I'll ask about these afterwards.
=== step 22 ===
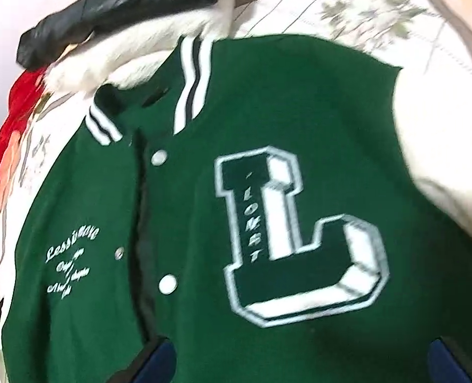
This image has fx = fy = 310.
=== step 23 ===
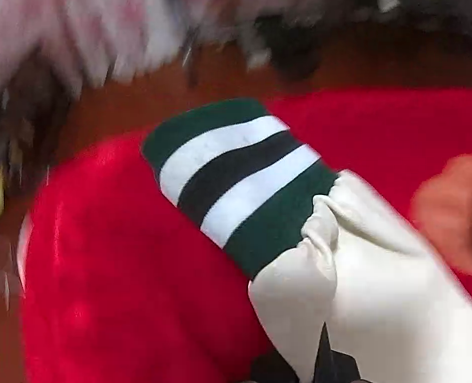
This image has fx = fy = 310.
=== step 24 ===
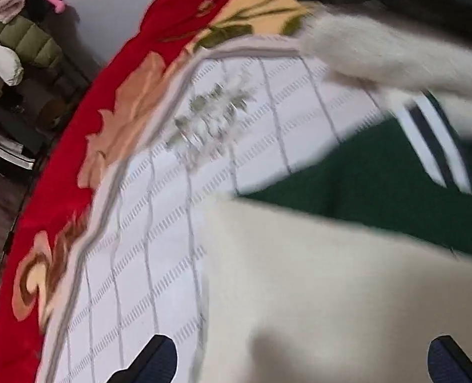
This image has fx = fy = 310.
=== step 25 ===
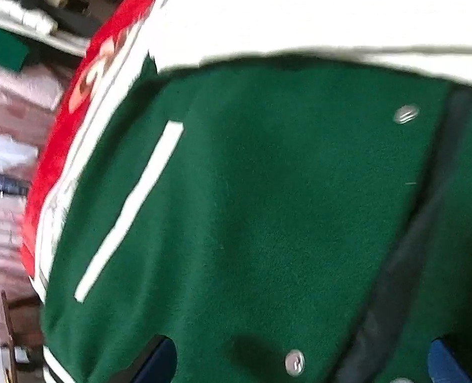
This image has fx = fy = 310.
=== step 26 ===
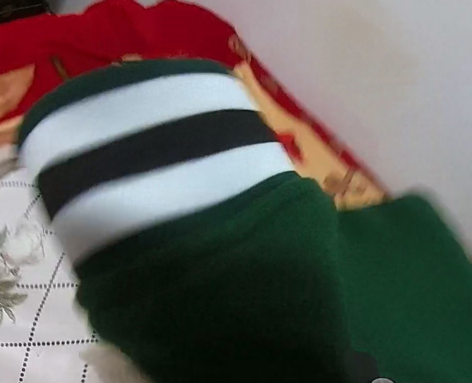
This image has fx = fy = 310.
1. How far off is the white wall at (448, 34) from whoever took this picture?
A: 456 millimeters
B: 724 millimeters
A
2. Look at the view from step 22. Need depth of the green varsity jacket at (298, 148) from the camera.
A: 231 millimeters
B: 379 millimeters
A
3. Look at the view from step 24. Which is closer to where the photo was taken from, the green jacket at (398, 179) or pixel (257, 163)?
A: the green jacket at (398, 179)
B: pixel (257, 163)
A
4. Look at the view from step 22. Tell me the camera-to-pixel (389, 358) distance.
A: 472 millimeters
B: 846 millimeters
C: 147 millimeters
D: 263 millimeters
C
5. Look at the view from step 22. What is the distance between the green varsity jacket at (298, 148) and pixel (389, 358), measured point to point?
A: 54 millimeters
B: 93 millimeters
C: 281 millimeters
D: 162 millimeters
D
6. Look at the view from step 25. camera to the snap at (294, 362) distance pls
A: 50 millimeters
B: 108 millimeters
B
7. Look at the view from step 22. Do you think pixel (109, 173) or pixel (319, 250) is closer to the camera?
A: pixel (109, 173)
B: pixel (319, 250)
B
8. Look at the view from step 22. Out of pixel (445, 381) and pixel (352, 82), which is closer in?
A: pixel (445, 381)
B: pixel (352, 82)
A
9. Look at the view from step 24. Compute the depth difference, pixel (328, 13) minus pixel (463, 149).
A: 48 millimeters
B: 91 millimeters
A
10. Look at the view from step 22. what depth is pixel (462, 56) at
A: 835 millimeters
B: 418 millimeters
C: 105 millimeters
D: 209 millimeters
D
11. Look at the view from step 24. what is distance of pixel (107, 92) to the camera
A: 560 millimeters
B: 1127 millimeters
A
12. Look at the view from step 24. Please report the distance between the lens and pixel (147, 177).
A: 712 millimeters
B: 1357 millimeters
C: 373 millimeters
C
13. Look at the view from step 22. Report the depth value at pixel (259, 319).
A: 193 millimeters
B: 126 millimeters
A
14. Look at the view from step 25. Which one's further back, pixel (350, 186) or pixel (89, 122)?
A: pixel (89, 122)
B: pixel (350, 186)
A
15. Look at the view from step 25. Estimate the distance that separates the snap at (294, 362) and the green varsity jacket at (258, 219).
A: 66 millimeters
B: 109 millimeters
A
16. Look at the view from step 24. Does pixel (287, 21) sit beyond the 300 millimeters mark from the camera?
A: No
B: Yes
B
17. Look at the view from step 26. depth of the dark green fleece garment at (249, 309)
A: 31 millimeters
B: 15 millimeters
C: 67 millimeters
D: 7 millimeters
C
